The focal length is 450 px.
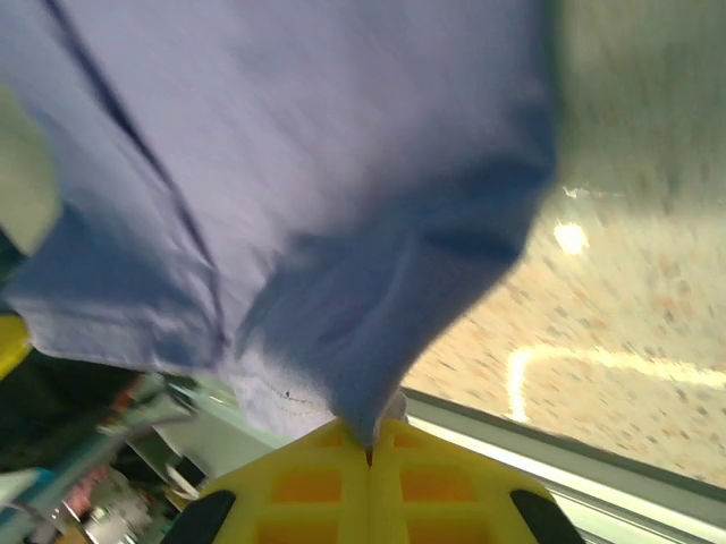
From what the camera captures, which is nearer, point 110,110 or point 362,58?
point 362,58

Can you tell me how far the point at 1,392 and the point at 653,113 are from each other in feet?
1.554

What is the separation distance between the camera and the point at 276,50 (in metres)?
0.133

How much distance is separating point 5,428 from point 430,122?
1.387 feet

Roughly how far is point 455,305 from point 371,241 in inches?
1.57

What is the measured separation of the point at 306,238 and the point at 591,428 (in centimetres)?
12.3

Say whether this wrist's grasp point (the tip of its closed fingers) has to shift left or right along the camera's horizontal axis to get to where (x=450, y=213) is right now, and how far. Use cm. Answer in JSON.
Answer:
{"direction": "right", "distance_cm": 2.2}

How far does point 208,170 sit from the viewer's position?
19.2 centimetres

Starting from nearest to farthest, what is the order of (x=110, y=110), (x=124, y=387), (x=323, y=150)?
(x=323, y=150) < (x=110, y=110) < (x=124, y=387)

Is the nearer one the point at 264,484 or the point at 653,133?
the point at 264,484

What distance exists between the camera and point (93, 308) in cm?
24.8

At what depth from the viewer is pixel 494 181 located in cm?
11.6

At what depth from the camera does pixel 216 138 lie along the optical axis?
0.177m

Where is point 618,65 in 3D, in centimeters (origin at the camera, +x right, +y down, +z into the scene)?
(5.0, -4.1, 8.6)

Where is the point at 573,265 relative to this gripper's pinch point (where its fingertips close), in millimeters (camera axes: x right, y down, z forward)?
(54, -37, 25)

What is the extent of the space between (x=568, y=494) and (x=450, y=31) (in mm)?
177

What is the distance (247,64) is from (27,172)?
322 mm

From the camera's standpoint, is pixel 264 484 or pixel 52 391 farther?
pixel 52 391

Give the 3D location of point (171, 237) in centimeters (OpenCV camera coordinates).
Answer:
(-10.6, -2.1, 24.2)

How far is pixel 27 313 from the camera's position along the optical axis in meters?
0.239

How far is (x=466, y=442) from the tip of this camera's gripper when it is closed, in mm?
125

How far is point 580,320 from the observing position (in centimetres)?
12.7

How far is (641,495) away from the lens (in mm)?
155

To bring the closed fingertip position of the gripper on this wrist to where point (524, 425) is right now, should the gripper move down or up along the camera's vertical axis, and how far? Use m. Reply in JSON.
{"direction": "down", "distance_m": 0.023}

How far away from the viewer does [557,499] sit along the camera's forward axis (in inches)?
7.31

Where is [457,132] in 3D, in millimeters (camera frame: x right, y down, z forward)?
(24, -38, 115)

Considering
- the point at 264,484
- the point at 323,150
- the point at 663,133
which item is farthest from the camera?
the point at 323,150
